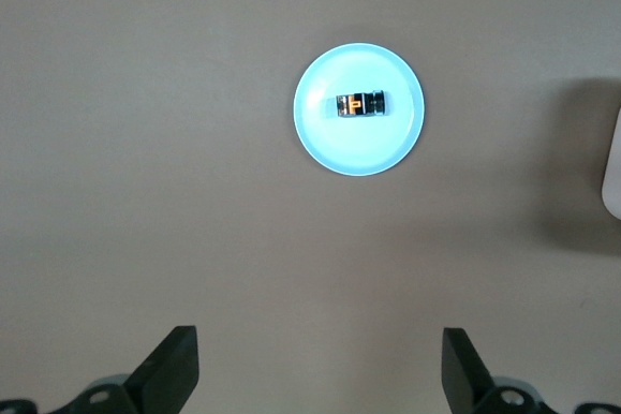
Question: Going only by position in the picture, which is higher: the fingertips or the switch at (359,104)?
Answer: In the picture, the switch at (359,104) appears higher than the fingertips.

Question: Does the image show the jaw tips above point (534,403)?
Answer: Yes.

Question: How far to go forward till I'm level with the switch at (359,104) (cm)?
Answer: Looks like 41.9 cm.

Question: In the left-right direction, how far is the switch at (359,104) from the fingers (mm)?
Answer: Something like 28 mm to the right.

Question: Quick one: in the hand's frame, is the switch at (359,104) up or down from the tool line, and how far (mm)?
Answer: Go 147 mm up.

